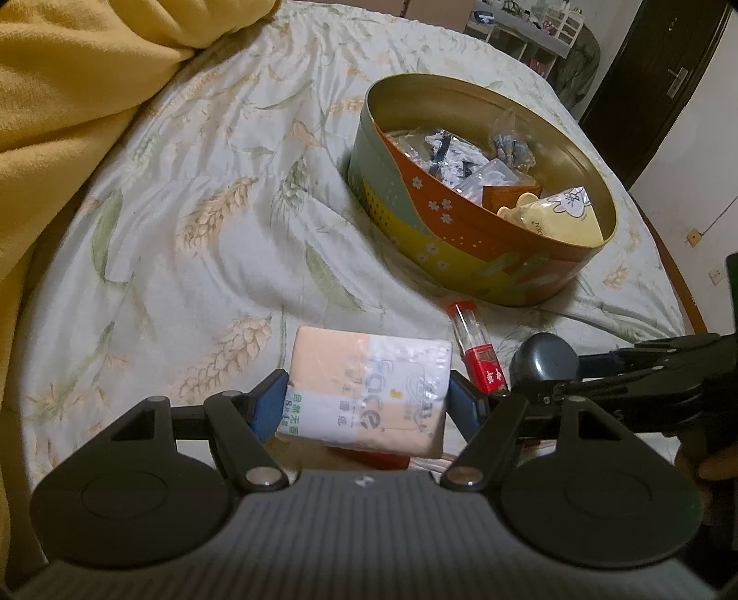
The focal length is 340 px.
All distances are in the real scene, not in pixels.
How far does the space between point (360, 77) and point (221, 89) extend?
204 millimetres

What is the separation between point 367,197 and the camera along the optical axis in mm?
273

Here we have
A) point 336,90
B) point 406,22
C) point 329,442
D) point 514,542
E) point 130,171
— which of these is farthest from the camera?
point 406,22

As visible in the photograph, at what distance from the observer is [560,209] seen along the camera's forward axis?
0.227 metres

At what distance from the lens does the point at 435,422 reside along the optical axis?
0.422 ft

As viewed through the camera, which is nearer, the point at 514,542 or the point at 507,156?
the point at 514,542

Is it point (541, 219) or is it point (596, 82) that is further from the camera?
point (596, 82)

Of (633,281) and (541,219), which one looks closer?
(541,219)

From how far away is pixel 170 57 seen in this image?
10.79 inches

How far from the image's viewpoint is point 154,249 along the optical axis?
8.17 inches

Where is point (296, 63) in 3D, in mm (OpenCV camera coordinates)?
(-106, -351, 430)

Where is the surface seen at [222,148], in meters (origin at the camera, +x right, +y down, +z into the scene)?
(-0.135, -0.138, 0.283)

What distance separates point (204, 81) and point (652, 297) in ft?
2.151

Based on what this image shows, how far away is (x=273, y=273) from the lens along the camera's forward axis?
22.6 cm

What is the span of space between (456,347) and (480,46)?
0.881 metres

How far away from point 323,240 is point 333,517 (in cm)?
21.9

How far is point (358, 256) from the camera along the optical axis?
0.827ft

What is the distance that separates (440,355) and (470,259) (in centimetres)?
11.4

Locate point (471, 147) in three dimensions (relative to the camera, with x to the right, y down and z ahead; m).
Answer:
(0.127, -0.176, 0.374)

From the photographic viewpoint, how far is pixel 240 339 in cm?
19.7

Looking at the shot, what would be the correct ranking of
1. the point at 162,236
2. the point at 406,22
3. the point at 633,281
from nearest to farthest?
the point at 162,236, the point at 633,281, the point at 406,22

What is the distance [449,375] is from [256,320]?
12.6 cm

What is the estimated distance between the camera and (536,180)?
38.6 cm
